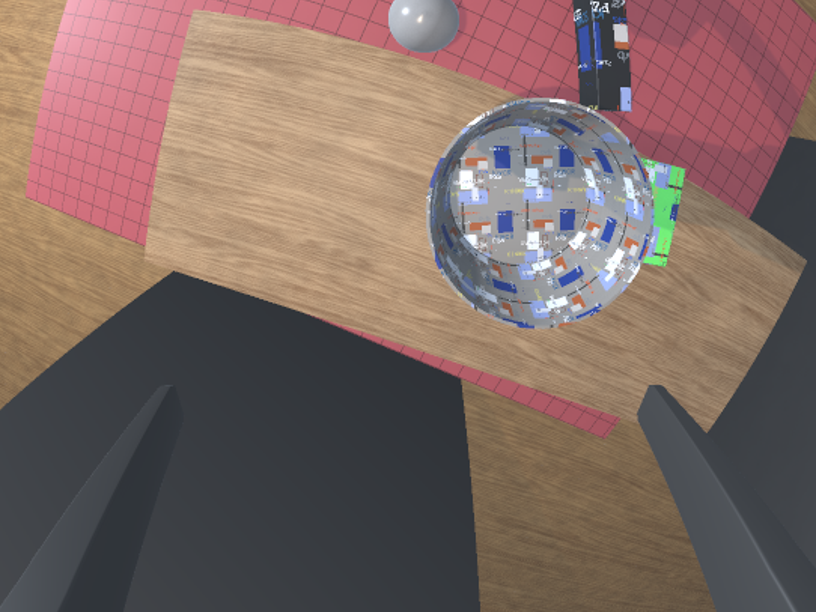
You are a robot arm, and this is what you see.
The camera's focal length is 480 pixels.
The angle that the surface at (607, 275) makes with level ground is 81°.
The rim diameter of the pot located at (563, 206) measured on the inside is 16.6 cm.
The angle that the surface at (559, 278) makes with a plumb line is 13°.
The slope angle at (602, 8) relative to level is 0°.
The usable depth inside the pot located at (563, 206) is 9.7 cm.
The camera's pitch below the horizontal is 68°.
